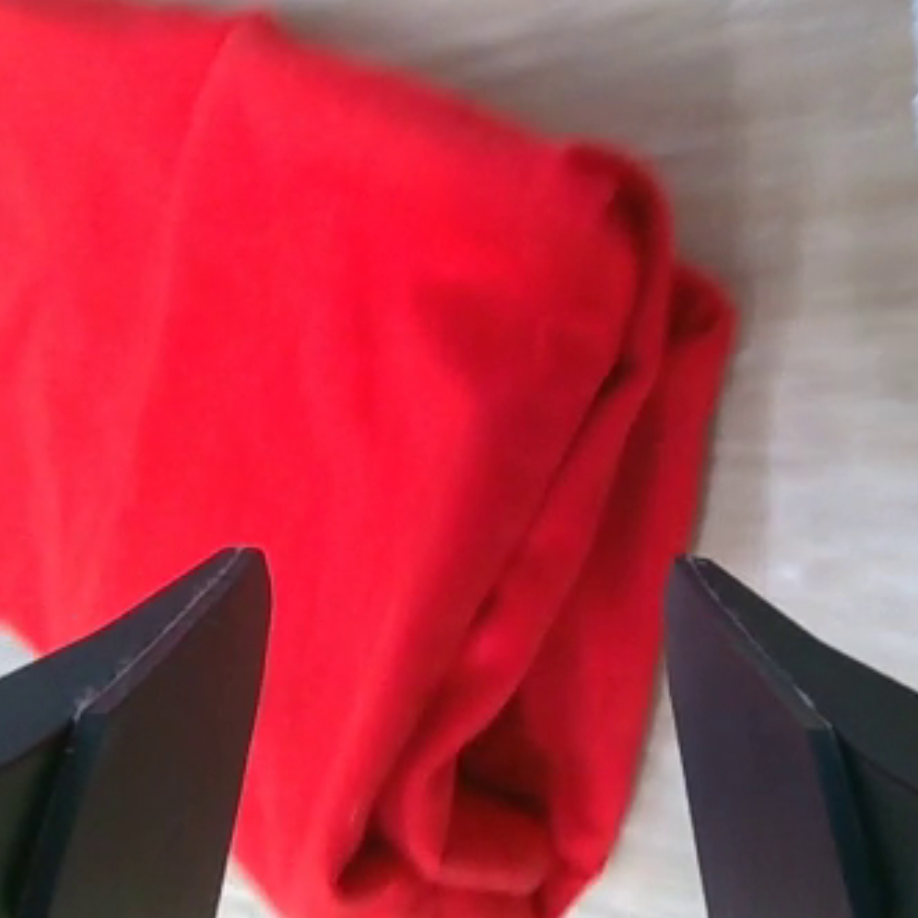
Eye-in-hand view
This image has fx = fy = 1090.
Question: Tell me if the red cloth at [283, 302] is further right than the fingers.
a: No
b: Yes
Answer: a: No

